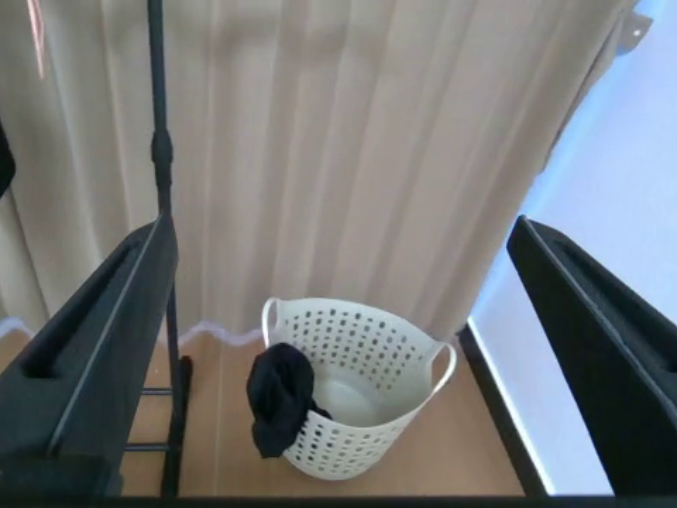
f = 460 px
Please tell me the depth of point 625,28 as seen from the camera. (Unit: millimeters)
Relative to the camera, point 625,28 sits at a depth of 1002 mm.
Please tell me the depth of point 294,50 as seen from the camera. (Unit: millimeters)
Relative to the camera, point 294,50 sits at a depth of 924 mm.
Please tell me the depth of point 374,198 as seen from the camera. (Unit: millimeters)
Relative to the camera, point 374,198 sits at a depth of 1215 mm.
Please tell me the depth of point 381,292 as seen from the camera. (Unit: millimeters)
Relative to the camera, point 381,292 sits at a depth of 1454 mm.
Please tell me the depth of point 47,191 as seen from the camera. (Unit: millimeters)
Relative to the camera, point 47,191 sits at a depth of 1029 mm.
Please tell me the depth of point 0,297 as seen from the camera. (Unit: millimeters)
Relative to the camera, point 0,297 sits at a depth of 1256 mm.
